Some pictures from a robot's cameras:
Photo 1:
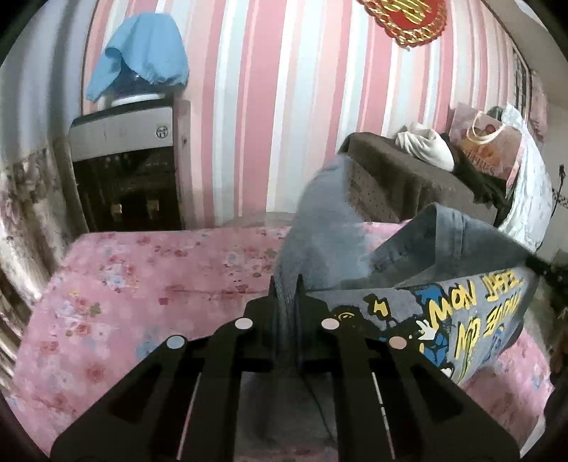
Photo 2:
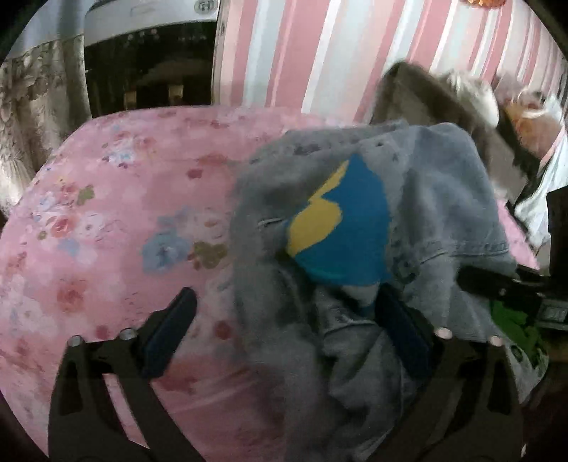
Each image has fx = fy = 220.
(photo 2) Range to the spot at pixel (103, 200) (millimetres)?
162

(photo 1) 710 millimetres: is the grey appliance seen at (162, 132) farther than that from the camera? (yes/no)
No.

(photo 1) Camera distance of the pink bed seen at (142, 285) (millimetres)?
309

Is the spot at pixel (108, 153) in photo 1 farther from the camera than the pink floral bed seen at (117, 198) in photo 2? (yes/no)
Yes.

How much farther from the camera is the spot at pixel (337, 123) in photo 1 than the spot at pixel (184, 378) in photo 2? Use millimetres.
760

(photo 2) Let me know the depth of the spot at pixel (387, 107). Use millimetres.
738

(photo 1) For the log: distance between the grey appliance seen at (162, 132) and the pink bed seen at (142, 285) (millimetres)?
369

